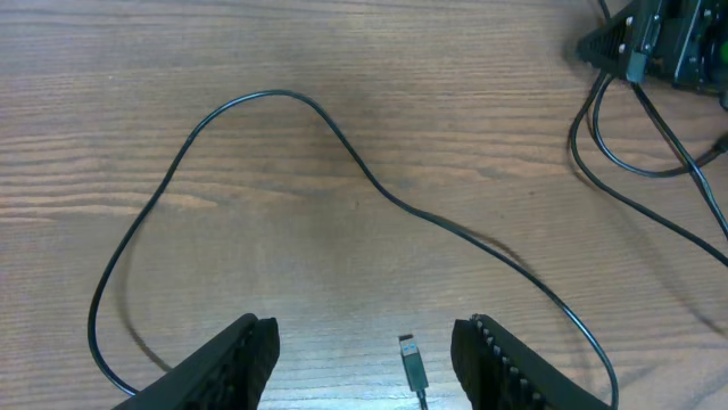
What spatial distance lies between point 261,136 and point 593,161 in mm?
325

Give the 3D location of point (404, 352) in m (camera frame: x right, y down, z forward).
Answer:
(0.031, 0.123, 0.308)

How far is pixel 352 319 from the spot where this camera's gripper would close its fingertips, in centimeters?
22.7

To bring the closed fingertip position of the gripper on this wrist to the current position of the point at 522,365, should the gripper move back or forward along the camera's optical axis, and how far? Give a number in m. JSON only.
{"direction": "back", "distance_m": 0.028}

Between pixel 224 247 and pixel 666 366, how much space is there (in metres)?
0.401

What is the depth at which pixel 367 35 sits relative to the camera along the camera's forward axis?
380 millimetres

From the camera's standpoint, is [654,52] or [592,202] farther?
[592,202]

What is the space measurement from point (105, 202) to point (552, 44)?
1.530 feet

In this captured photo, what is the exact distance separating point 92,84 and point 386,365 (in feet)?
1.222

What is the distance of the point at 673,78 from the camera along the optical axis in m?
0.280

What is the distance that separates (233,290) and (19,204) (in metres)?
0.201

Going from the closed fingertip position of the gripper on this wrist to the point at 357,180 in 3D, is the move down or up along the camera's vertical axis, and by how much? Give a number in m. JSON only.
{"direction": "up", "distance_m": 0.057}

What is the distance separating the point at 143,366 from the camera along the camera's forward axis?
0.293 meters

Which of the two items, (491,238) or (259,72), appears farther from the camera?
(259,72)

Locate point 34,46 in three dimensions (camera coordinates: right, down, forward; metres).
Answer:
(-0.319, -0.153, 0.352)

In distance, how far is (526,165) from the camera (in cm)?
35.8

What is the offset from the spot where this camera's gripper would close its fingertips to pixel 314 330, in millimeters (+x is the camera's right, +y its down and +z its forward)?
(-43, 71, 214)

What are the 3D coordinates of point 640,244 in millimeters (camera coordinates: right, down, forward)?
(260, 37, 347)

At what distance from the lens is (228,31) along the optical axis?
370 mm

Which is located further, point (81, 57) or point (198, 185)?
point (81, 57)

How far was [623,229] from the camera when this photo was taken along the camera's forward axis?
350mm

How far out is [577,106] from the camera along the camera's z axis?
37.8 cm

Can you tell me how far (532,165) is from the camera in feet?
1.176

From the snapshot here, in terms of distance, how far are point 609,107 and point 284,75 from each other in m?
0.333

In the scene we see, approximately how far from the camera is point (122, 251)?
12.29 inches
